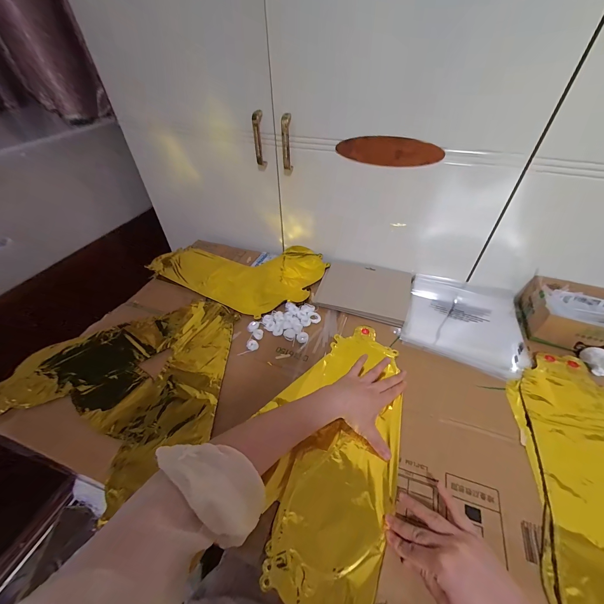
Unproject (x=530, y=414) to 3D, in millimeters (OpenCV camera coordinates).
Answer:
(359, 177, 439)

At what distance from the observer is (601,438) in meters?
0.406

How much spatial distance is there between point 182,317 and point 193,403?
19.9cm

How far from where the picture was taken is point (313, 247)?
2.384 ft

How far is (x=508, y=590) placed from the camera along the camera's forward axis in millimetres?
265

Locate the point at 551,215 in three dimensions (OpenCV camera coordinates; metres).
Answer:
(0.495, -0.171, 0.554)

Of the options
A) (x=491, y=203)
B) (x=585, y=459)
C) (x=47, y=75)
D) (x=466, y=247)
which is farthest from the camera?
(x=47, y=75)

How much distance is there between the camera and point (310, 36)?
1.656 feet

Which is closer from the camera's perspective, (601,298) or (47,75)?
(601,298)

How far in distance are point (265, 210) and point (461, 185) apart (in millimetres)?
478

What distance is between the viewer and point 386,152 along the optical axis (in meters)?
0.532

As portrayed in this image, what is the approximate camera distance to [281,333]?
554mm

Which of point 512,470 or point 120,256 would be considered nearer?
point 512,470

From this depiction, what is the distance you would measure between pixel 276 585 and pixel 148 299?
569mm

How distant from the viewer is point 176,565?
24.4 cm

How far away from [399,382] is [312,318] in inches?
8.13

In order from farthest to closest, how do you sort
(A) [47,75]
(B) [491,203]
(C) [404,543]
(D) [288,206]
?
(A) [47,75] > (D) [288,206] > (B) [491,203] > (C) [404,543]

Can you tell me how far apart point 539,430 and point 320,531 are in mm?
354

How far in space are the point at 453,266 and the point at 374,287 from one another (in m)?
0.179

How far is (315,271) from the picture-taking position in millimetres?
688

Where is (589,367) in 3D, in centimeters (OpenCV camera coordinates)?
(50.3, 11.6, 48.9)

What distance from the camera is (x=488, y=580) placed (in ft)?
0.882
